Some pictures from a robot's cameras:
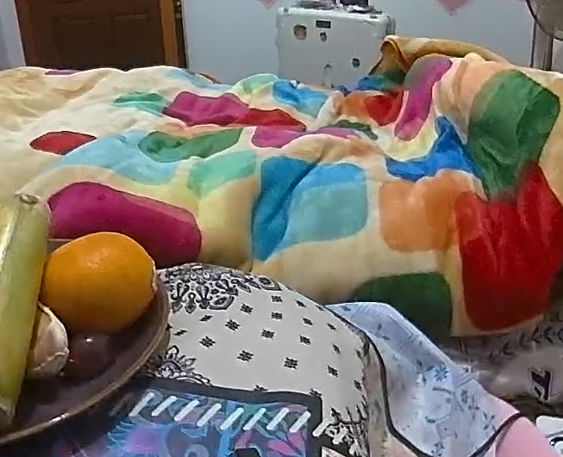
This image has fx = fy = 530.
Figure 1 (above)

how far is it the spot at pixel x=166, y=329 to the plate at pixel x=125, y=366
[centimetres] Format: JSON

{"result_cm": 4.9}

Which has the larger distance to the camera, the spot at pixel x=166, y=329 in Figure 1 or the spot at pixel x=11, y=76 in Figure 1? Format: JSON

{"result": "spot at pixel x=11, y=76 in Figure 1"}

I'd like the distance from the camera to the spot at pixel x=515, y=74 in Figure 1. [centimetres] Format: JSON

{"result_cm": 60.7}

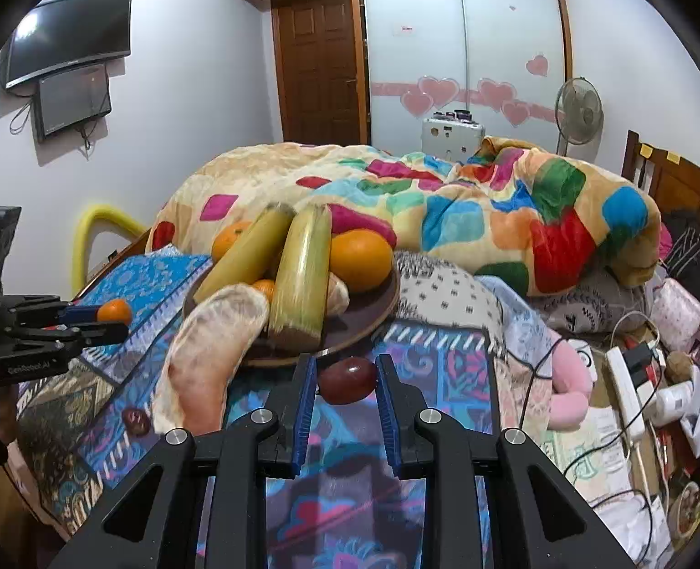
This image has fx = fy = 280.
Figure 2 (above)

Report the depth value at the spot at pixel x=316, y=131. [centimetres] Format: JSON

{"result_cm": 243.7}

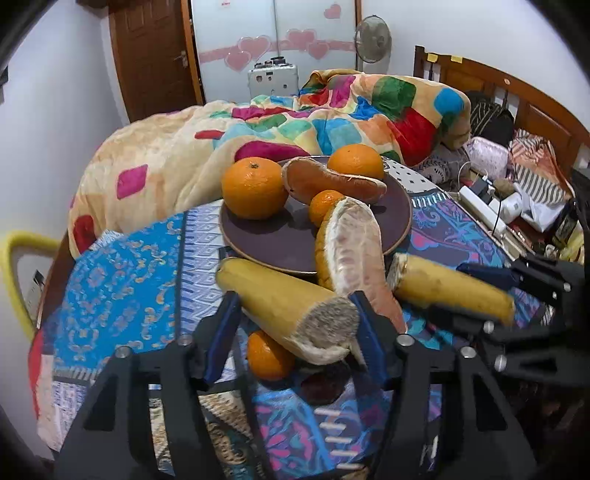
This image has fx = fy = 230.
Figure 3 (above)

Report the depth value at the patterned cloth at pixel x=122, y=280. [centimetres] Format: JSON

{"result_cm": 19.3}

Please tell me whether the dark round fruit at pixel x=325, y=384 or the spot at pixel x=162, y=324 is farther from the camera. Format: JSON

{"result": "spot at pixel x=162, y=324"}

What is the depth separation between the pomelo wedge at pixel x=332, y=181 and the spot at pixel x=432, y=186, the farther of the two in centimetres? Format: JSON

{"result_cm": 5.9}

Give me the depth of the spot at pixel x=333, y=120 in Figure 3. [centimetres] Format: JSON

{"result_cm": 55.1}

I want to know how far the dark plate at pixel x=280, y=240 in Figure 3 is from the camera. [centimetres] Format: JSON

{"result_cm": 20.9}

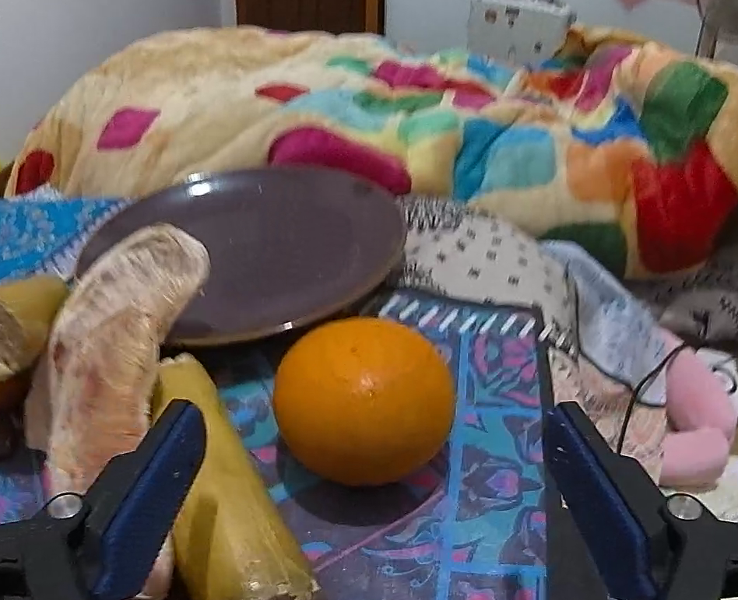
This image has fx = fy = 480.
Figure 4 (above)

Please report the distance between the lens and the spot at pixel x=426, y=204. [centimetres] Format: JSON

{"result_cm": 32.3}

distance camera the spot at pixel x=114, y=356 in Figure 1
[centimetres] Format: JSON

{"result_cm": 23.6}

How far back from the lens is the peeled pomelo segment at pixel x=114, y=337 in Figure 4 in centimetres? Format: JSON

{"result_cm": 15.5}

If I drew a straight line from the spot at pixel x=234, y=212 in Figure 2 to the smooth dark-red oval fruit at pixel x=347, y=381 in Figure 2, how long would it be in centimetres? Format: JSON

{"result_cm": 54.8}

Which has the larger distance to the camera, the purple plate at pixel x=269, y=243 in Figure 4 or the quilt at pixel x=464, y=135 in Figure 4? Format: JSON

{"result": "quilt"}

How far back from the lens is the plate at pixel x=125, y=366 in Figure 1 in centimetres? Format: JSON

{"result_cm": 22.1}

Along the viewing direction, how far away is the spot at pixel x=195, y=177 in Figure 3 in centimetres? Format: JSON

{"result_cm": 42.3}

